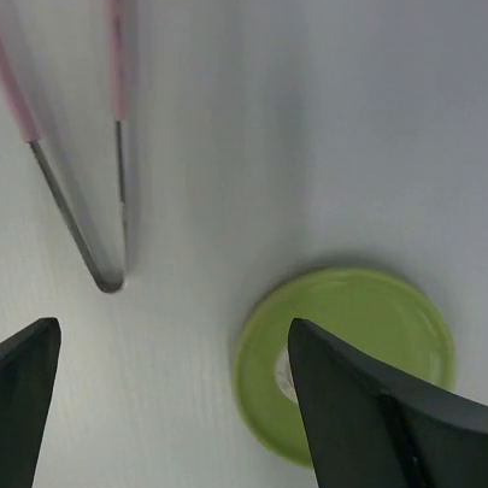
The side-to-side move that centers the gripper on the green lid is 9.6 centimeters right.
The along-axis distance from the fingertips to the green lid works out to 5.7 centimeters.
